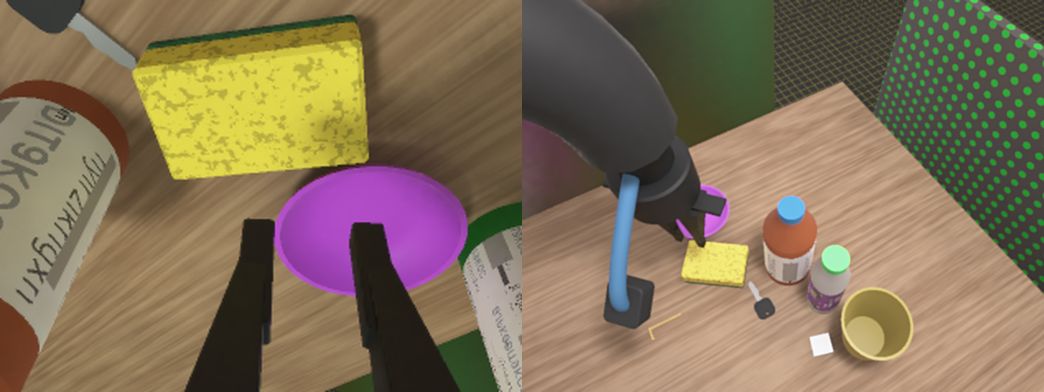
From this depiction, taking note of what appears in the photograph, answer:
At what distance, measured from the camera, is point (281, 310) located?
316 mm

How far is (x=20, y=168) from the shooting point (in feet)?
0.56

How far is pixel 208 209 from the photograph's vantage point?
0.844 feet

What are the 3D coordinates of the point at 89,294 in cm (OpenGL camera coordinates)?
(-11.2, -6.3, -31.9)

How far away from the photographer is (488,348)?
0.22m

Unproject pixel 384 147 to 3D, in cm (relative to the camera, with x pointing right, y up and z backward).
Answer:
(5.8, 2.3, -22.0)

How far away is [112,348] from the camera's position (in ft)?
1.20

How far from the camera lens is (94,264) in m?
0.30

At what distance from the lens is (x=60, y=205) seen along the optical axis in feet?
0.57

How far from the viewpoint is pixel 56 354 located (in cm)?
37.7

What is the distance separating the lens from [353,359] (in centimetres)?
35.1
